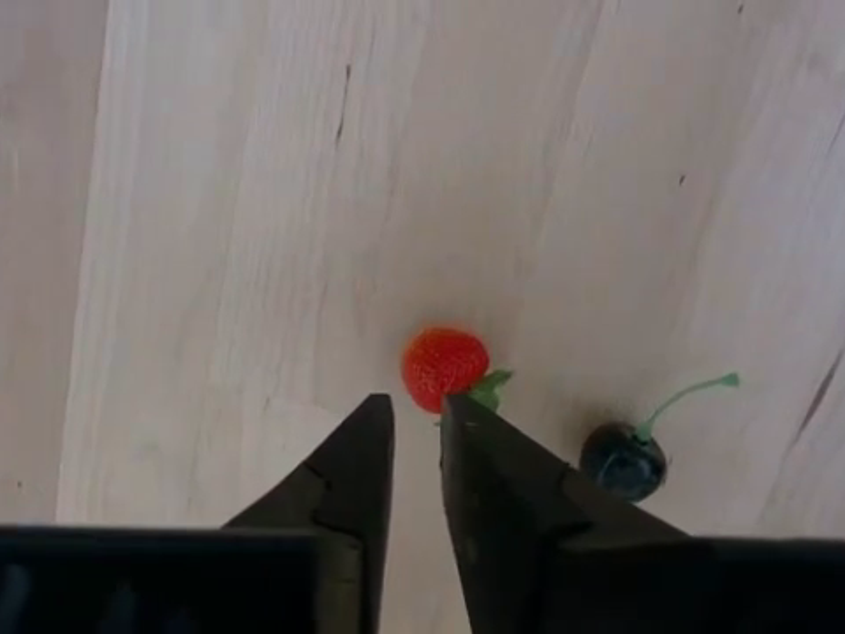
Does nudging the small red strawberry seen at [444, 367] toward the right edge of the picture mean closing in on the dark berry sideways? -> yes
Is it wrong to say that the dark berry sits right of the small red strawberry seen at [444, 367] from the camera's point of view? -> no
